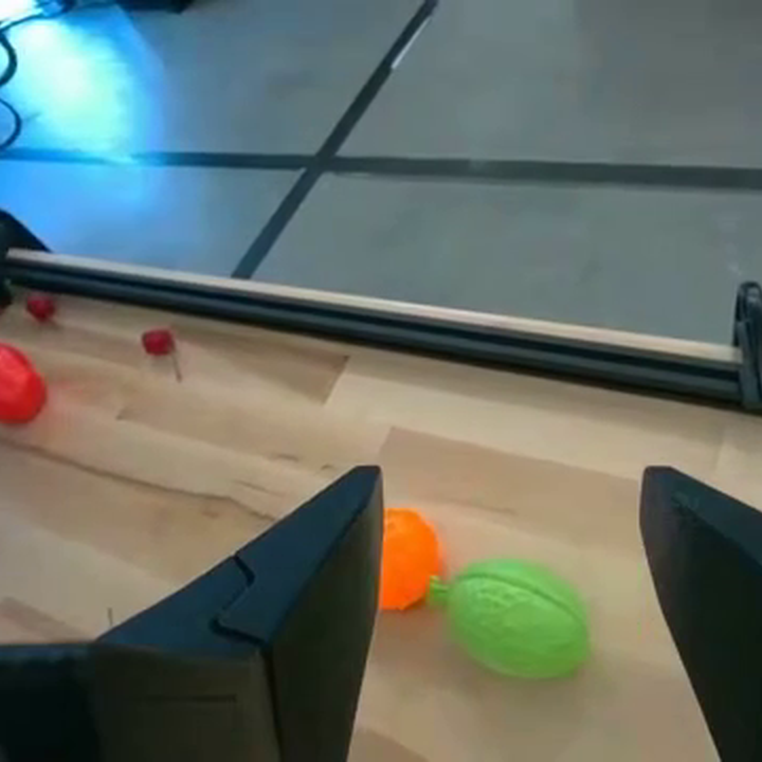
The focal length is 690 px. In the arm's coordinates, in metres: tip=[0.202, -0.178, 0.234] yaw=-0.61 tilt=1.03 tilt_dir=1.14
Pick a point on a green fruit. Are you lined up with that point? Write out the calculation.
Green fruit: at (517, 617)
Going straight down, the gripper lands at: (650, 751)
Offset right in the picture ~ -0.047 m
Offset up in the picture ~ 0.049 m
Picture right, in the arm's axes = (cos(yaw), sin(yaw)) = (cos(-0.61), sin(-0.61)) = (0.820, -0.573)
Picture up, in the arm's axes = (-sin(yaw), cos(yaw)) = (0.573, 0.820)
Move = offset right * picture right + offset up * picture up = -0.047 * (0.820, -0.573) + 0.049 * (0.573, 0.820) = (-0.010, 0.067) m
Target = tip + move = (0.202, -0.178) + (-0.010, 0.067) = (0.192, -0.111) m
Length of the move = sqrt((-0.010)**2 + 0.067**2) = 0.068 m
Lined up (within 0.02 m)? 0.068 >= 0.02, so no
